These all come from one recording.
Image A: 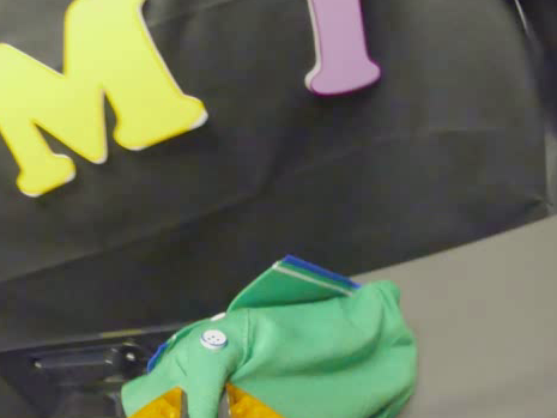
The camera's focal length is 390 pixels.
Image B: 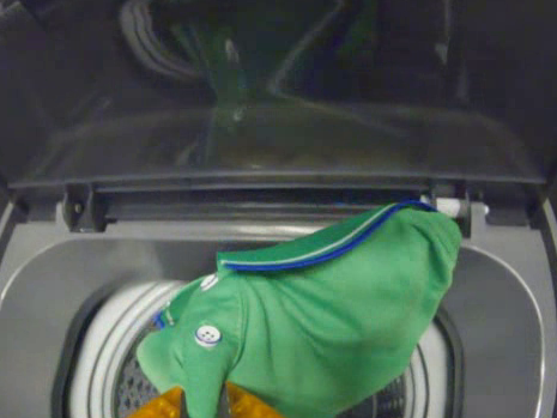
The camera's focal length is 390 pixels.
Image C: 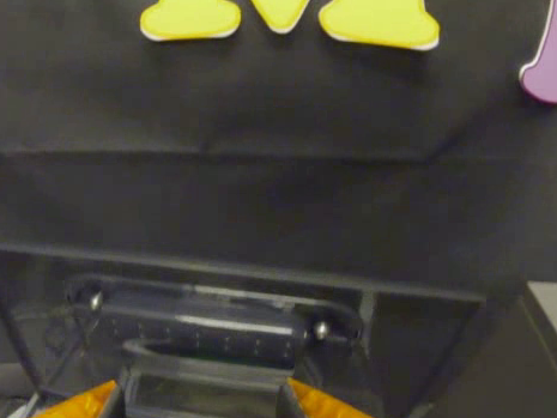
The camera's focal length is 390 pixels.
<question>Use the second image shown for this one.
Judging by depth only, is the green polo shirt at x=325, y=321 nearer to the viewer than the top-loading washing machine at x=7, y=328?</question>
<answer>yep</answer>
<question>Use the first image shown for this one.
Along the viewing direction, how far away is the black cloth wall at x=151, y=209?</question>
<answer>68.7 cm, roughly.</answer>
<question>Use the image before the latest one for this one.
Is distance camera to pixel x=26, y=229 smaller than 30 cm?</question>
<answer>yep</answer>
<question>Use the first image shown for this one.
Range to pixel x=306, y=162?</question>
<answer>Approximately 70.6 cm.</answer>
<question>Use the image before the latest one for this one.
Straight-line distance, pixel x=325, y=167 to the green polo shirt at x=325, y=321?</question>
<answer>Close to 10.0 cm.</answer>
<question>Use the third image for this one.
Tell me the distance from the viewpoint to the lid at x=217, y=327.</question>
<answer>Estimated at 22.7 cm.</answer>
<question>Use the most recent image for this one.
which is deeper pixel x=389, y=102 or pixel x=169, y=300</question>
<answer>Pixel x=389, y=102, I'd say.</answer>
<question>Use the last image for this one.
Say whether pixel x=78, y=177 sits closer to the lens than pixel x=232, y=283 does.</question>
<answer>nope</answer>
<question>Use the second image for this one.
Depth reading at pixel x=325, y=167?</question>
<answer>Looks like 20.9 cm.</answer>
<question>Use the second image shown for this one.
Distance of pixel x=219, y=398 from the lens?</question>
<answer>Around 12.1 cm.</answer>
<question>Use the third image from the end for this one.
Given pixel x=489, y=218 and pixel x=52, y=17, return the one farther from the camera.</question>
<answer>Pixel x=489, y=218, I'd say.</answer>
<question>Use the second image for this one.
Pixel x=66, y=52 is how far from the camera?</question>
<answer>I'd say 15.3 cm.</answer>
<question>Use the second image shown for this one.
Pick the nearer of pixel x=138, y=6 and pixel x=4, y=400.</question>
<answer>Pixel x=138, y=6, I think.</answer>
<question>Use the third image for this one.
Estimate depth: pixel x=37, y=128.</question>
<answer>That's 48.2 cm.</answer>
